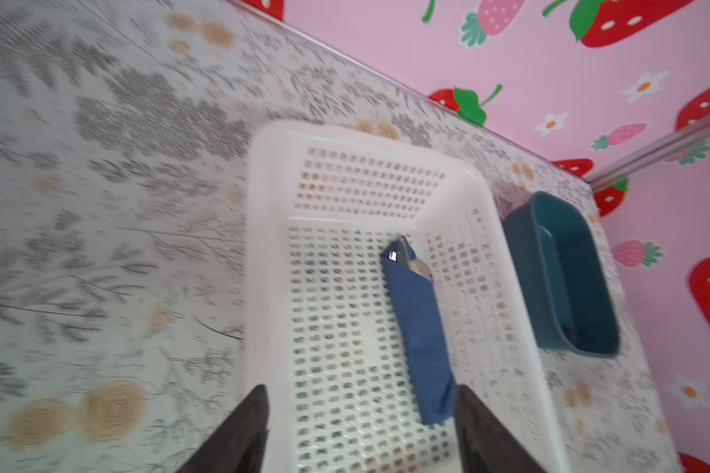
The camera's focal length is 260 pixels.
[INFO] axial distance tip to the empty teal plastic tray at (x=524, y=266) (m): 0.295
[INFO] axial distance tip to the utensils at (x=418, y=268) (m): 0.246
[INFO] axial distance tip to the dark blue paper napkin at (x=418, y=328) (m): 0.174
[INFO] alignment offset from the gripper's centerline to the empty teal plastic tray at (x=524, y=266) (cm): 25.7 to the right; 12.1 down
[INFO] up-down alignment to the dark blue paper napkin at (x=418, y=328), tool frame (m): 0.128 down
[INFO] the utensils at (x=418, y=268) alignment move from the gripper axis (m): 0.079 to the right; 0.095 down
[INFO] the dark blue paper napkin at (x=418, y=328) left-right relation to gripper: right
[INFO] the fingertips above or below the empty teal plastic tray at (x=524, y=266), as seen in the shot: below
